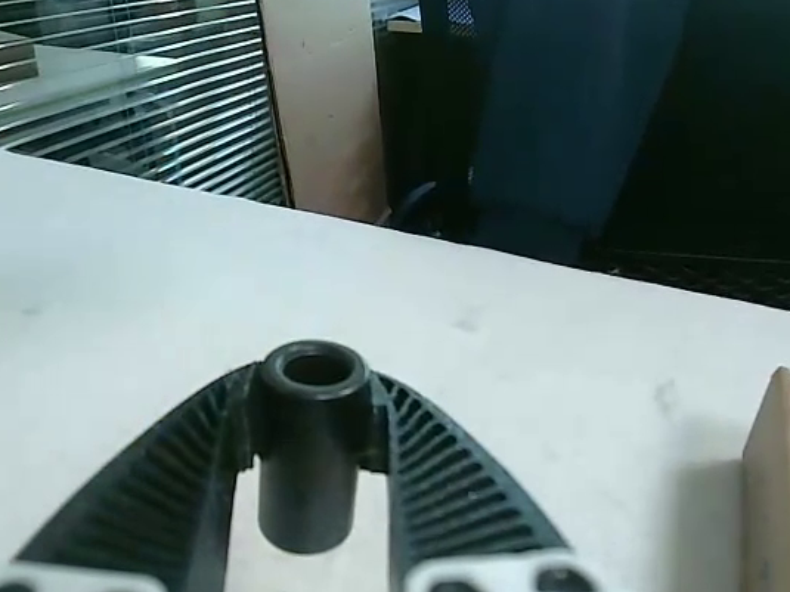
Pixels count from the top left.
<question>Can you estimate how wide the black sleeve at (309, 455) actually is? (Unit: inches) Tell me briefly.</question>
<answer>0.9 inches or so.</answer>
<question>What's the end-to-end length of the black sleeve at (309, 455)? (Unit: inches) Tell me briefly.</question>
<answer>around 1.7 inches</answer>
